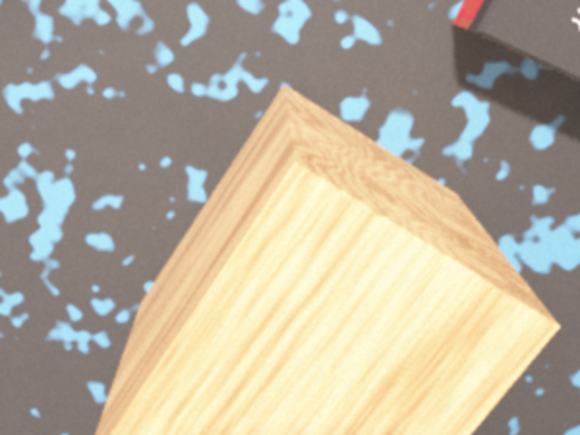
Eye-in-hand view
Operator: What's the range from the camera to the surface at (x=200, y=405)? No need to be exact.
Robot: Approximately 13 cm
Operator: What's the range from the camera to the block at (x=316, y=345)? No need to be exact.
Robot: Approximately 13 cm
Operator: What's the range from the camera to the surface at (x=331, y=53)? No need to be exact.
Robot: Approximately 18 cm
